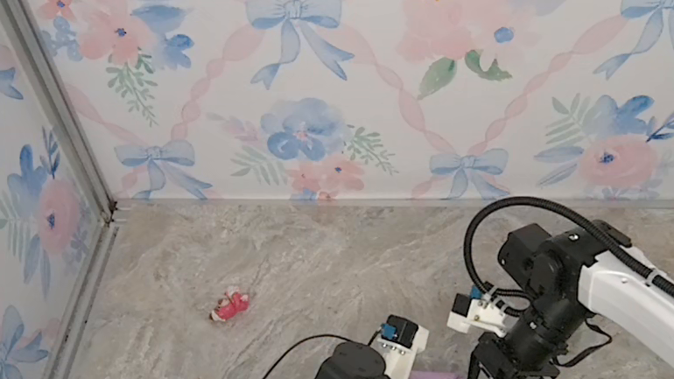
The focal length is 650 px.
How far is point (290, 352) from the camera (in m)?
0.743
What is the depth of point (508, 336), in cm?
77.1
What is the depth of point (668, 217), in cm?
124.6
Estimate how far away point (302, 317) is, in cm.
108.1
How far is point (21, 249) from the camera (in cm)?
100.7
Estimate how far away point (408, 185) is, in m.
1.268
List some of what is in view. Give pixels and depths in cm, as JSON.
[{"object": "red pink toy figure", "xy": [231, 303], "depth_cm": 106.2}]
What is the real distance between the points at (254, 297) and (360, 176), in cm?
31.6
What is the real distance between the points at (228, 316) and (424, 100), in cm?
49.3
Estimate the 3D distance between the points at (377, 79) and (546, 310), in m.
0.544
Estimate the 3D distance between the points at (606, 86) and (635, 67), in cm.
5.2
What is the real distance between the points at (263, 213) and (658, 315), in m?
0.824
